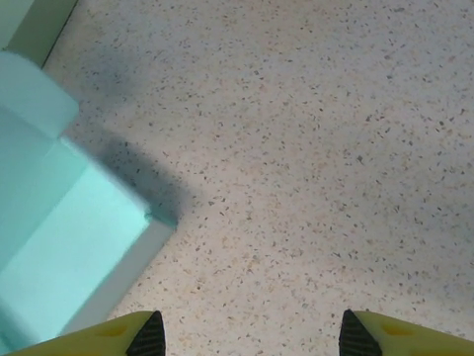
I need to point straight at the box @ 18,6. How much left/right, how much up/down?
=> Left: 220 mm; up: 64 mm.
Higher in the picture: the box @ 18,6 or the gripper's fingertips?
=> The box @ 18,6.
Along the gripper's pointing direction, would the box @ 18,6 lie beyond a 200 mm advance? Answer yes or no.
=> Yes.
